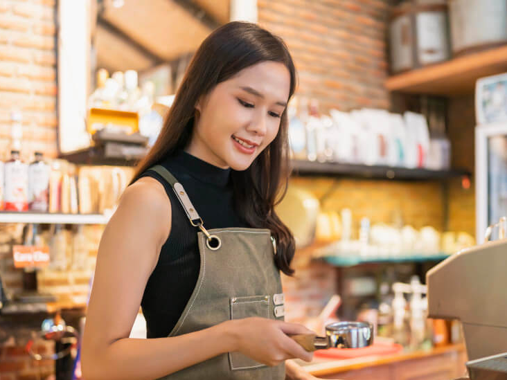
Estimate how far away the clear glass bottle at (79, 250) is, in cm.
293.6
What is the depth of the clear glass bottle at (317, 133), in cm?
381.1
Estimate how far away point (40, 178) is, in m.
2.711
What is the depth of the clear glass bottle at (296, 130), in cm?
375.4
